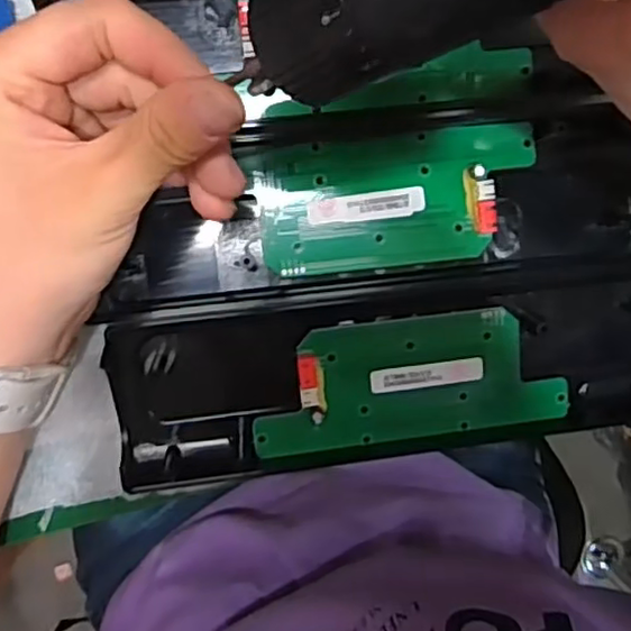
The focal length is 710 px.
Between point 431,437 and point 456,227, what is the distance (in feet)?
0.308

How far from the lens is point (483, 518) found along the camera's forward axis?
441 millimetres

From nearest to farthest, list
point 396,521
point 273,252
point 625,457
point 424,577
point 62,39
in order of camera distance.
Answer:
point 62,39 → point 273,252 → point 424,577 → point 396,521 → point 625,457

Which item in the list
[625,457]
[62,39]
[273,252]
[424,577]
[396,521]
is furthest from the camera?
[625,457]

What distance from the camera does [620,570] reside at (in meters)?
1.110

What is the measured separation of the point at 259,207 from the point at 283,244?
0.018 meters

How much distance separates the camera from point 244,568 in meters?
0.419

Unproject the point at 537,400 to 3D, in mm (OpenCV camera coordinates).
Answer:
(98, 37, 312)

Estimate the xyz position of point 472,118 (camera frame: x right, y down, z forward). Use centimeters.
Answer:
(6.5, -8.2, 29.1)

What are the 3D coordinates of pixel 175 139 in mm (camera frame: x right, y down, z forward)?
(-39, -49, 197)

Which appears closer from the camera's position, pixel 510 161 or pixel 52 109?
pixel 52 109

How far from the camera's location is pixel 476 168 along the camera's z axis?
28.5 centimetres

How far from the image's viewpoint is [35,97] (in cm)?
19.8

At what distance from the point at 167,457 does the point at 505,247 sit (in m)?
0.170

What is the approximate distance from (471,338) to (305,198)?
92 millimetres

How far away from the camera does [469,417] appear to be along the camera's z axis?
31.2 cm

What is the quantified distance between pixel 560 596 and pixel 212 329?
0.187 meters

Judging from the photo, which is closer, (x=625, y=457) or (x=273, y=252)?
(x=273, y=252)

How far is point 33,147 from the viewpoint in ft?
0.653

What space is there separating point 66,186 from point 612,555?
121.0cm

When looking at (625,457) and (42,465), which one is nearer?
(42,465)

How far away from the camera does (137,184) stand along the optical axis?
204mm

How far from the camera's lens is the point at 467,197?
0.292m
